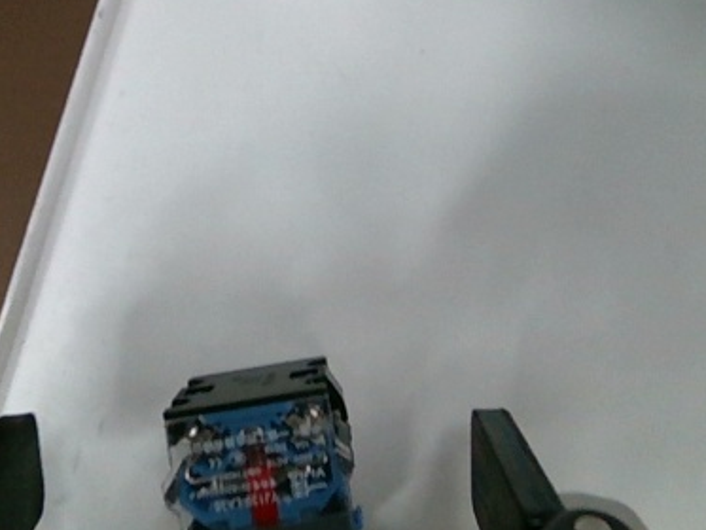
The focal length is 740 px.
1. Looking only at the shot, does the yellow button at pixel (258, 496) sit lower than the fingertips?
Yes.
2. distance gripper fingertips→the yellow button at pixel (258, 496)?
1.9 cm, roughly.
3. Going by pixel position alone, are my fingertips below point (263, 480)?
No.
